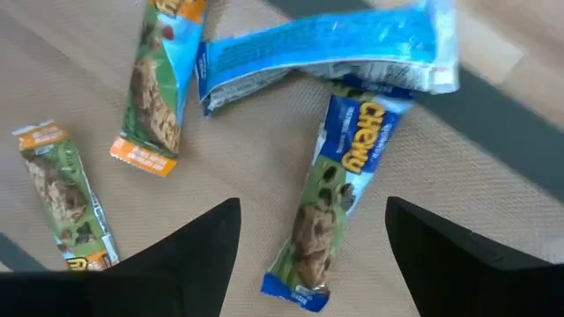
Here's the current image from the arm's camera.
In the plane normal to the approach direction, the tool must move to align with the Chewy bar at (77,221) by 14.4 cm to the left and 4.4 cm down.
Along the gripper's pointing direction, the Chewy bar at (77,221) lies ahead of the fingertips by 5.9 cm.
